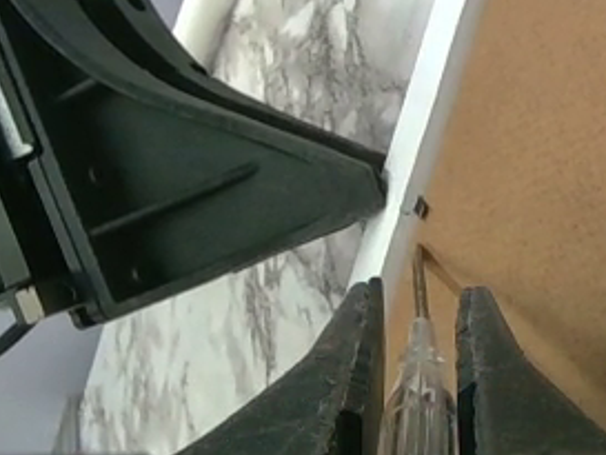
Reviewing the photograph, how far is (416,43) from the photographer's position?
29.4 centimetres

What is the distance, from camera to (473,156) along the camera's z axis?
0.204m

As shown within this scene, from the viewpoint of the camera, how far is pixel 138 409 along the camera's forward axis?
0.577 meters

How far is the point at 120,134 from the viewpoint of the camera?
25.2 cm

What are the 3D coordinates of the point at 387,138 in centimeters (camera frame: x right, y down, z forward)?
(3.0, -3.1, 30.2)

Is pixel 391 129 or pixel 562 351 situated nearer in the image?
pixel 562 351

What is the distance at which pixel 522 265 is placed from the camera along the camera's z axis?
0.178 meters

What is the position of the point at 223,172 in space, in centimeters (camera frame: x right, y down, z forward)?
(-2.1, -1.5, 24.2)

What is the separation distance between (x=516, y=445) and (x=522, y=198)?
0.359 ft

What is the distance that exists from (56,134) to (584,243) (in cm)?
15.1

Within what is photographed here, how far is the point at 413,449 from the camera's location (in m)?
0.105

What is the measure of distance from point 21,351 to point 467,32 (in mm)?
682

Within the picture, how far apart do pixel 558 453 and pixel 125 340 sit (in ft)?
1.974

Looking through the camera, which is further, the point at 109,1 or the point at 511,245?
the point at 109,1

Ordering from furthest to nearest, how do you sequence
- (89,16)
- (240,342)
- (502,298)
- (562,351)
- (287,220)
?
(240,342) → (89,16) → (287,220) → (502,298) → (562,351)

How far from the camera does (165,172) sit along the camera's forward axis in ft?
0.815

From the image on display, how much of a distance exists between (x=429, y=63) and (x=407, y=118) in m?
0.016

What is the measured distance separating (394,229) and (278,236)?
0.107 ft

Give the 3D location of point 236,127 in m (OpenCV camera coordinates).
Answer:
(-0.017, -0.027, 0.238)

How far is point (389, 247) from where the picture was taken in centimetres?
22.7

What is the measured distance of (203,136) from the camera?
243mm

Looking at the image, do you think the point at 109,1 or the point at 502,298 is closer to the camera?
the point at 502,298

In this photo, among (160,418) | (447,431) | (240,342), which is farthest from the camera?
(160,418)
